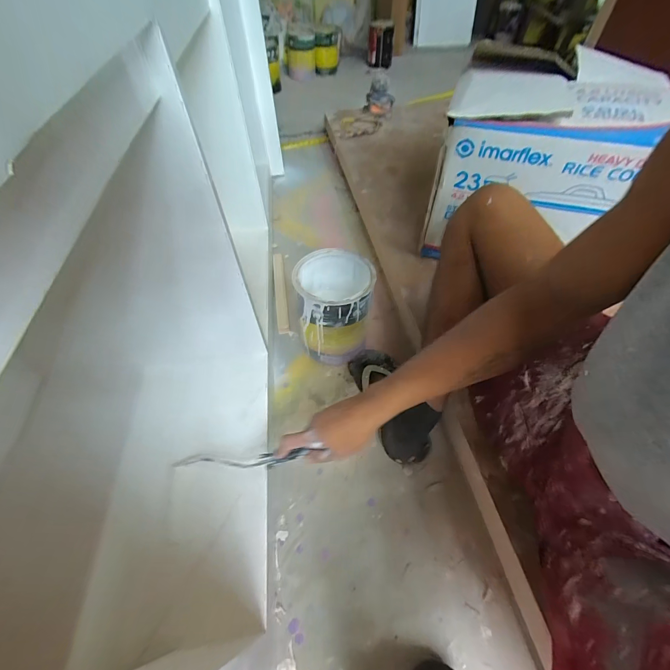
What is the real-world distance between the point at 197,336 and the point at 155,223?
0.224 meters

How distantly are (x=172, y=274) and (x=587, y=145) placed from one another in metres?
0.716

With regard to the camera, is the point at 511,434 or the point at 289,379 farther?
the point at 289,379

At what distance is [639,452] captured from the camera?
269 millimetres

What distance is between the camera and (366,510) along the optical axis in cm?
56.5

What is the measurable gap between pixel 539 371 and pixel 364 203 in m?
0.744

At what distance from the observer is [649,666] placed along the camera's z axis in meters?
0.230

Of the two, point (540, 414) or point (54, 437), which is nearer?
point (540, 414)

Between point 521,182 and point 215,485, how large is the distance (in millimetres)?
779

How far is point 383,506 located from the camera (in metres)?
0.565

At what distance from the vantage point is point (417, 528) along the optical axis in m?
0.543

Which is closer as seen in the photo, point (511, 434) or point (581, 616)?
point (581, 616)

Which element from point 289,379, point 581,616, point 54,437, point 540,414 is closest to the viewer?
point 581,616

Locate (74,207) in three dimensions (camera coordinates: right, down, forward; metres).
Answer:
(-0.335, -0.164, 0.412)

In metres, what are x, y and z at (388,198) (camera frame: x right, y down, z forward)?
(0.166, -0.428, 1.002)

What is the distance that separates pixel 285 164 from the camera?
1248 millimetres

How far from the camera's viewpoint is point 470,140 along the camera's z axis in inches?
23.11

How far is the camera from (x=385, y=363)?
71.5 cm

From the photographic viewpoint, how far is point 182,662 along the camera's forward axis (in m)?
0.349

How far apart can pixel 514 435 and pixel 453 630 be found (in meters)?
0.299

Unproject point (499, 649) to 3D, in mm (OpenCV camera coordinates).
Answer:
(236, 451, 459)

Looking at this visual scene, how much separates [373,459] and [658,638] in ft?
1.329

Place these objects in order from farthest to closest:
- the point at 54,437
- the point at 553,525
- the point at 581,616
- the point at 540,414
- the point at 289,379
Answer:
the point at 289,379
the point at 54,437
the point at 540,414
the point at 553,525
the point at 581,616
